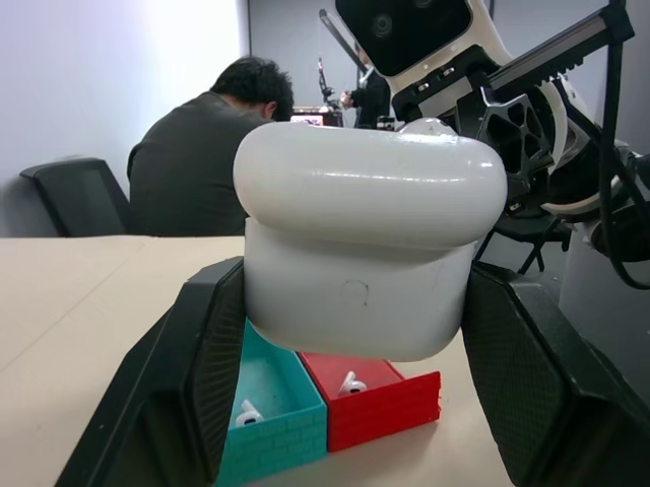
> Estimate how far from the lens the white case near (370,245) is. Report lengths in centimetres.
8.3 cm
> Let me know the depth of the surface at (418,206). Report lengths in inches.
2.9 in
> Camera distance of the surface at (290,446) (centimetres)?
24.5 cm
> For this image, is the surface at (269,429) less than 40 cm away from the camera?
yes
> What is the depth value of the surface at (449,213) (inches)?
2.9 in
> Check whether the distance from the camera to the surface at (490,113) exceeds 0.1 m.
yes
